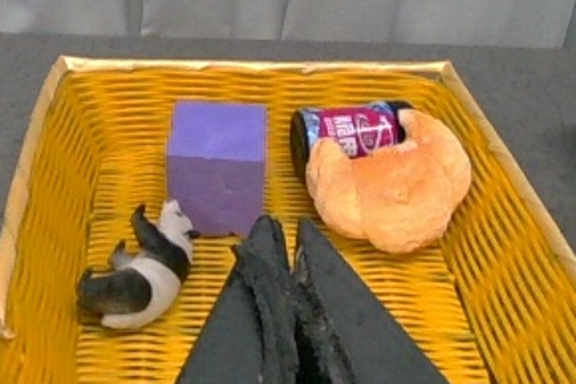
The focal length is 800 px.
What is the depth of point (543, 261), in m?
0.404
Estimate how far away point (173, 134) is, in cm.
46.1
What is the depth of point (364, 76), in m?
0.553
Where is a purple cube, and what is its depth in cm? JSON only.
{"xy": [215, 152], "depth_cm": 44.9}
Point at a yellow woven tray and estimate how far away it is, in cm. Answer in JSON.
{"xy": [499, 301], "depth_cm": 42.0}
